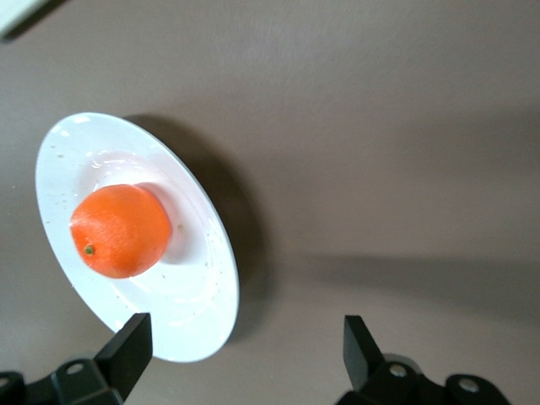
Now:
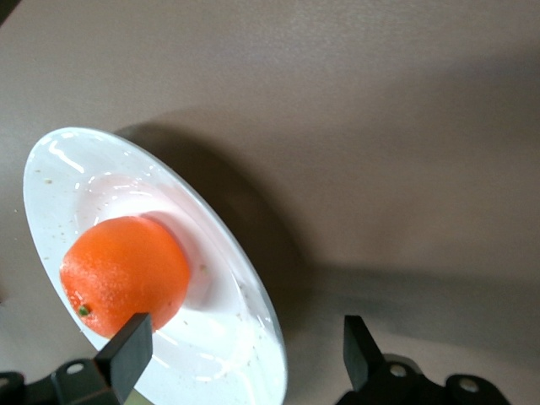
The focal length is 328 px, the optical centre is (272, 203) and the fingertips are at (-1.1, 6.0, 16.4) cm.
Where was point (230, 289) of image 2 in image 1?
[201, 244]
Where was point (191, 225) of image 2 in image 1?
[175, 193]
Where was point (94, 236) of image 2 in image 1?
[101, 194]
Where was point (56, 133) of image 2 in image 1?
[74, 116]
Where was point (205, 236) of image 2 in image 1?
[186, 201]
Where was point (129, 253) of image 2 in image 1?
[127, 208]
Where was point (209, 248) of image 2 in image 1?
[188, 211]
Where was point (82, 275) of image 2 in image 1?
[90, 222]
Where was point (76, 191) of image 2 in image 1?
[81, 164]
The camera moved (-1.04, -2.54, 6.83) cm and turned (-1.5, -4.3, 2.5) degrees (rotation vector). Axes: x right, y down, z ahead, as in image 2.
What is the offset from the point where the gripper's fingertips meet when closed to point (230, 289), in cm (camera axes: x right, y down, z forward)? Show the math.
Match in image 1: (201, 244)
Lens distortion: small
Corrected for the turn = (201, 244) rotated by (1.5, 4.3, -2.5) degrees = (228, 237)
Parallax in y = 237 - 289 = -52 px
Pixels from centre = 237 - 203 = 34 px
Depth = (focal length × move down - pixels from centre × move ahead) / parallax = (328 × (-2.54) - 34 × 6.83) / (-52) = (-833.12 - 232.22) / (-52) = -1065.34 / (-52) = 20.5 cm
Right of the camera = (x - centre x) × depth / focal length = (230 - 272) × 20.5 / 328 = -2.6 cm
Down from the camera = (y - centre y) × depth / focal length = (289 - 203) × 20.5 / 328 = 5.4 cm
From the fingertips = (right, down, depth) - fingertips = (-2.6, 5.4, 20.5) - (-1.1, 6.0, 16.4) = (-1.5, -0.6, 4.1) cm
Would the fingertips close on that exact spot? no
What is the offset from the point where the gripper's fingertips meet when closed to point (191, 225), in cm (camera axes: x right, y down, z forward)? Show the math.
Match in image 1: (175, 193)
Lens distortion: small
Corrected for the turn = (175, 193) rotated by (1.5, 4.3, -2.5) degrees = (201, 188)
Parallax in y = 188 - 225 = -37 px
Pixels from centre = 188 - 203 = -15 px
Depth = (focal length × move down - pixels from centre × move ahead) / parallax = (328 × (-2.54) - (-15) × 6.83) / (-37) = (-833.12 - (-102.45)) / (-37) = -730.67 / (-37) = 19.7 cm
Right of the camera = (x - centre x) × depth / focal length = (191 - 272) × 19.7 / 328 = -4.9 cm
Down from the camera = (y - centre y) × depth / focal length = (225 - 203) × 19.7 / 328 = 1.3 cm
From the fingertips = (right, down, depth) - fingertips = (-4.9, 1.3, 19.7) - (-1.1, 6.0, 16.4) = (-3.8, -4.7, 3.3) cm
Would the fingertips close on that exact spot? no
